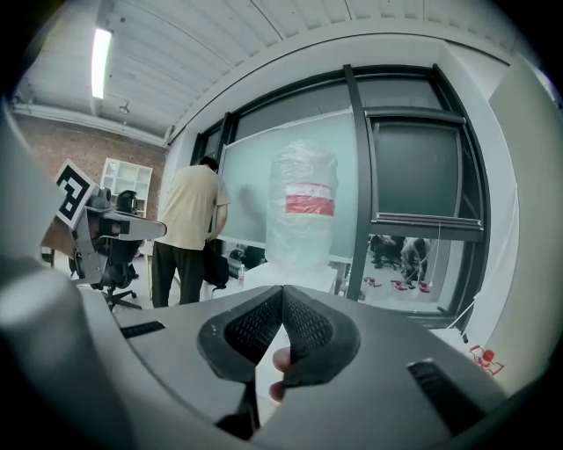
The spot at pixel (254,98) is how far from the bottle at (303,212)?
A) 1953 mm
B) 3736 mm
A)
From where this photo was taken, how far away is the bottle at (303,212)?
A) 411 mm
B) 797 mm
A)
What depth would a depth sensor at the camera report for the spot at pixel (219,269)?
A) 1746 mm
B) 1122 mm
B)
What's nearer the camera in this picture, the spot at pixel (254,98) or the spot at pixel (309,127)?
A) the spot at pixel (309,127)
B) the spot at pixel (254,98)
A)
